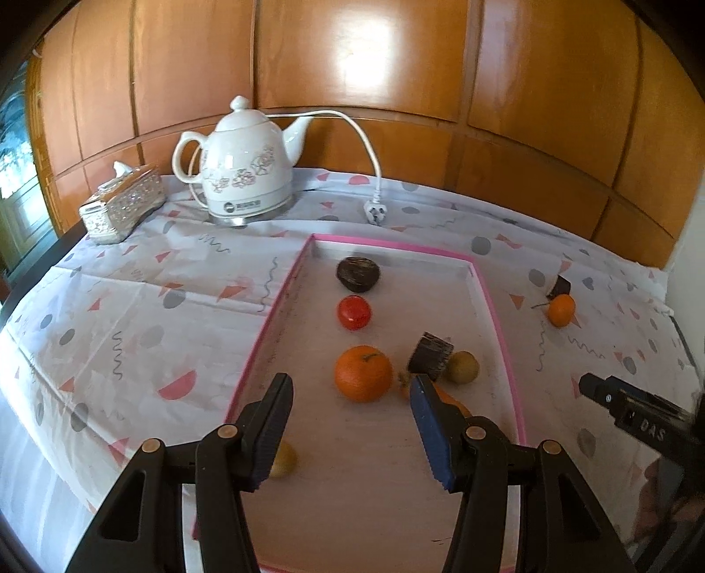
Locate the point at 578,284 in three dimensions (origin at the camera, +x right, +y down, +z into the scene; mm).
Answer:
(378, -37, 329)

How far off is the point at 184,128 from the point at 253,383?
0.610 meters

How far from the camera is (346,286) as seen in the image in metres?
0.261

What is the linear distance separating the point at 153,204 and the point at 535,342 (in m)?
0.680

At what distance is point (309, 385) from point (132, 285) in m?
0.275

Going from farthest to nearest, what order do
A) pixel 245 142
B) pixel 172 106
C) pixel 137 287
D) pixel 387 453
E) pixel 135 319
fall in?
1. pixel 172 106
2. pixel 245 142
3. pixel 137 287
4. pixel 135 319
5. pixel 387 453

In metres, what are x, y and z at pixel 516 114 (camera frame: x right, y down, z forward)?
(0.294, -0.339, 0.317)

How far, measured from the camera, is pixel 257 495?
0.429 ft

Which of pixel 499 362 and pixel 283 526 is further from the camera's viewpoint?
pixel 499 362

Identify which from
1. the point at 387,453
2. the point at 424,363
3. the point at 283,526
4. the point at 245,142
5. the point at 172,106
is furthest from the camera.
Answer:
the point at 172,106

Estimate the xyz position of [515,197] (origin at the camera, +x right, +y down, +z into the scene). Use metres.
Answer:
(0.325, -0.216, 0.429)

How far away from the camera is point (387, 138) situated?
0.412m

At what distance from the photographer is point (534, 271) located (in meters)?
0.332

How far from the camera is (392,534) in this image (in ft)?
0.386

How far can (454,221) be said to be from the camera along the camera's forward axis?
16.05 inches

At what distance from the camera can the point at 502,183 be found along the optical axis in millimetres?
419

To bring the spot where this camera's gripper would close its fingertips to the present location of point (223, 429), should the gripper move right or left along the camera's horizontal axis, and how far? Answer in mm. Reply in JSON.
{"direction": "left", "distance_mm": 40}

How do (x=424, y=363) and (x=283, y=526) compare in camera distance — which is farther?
(x=424, y=363)

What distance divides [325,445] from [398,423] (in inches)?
2.04

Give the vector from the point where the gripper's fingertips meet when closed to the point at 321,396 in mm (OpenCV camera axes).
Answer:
(-20, 29, 55)

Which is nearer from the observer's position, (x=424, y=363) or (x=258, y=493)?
(x=258, y=493)

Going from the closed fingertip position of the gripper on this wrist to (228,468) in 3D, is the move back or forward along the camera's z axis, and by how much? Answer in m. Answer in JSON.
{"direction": "back", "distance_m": 0.072}

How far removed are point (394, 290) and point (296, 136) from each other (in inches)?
10.93

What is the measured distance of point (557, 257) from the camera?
333mm

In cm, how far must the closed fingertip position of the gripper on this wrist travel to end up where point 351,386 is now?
3.8

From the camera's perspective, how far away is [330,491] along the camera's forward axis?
13.8 centimetres

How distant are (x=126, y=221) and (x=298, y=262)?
398mm
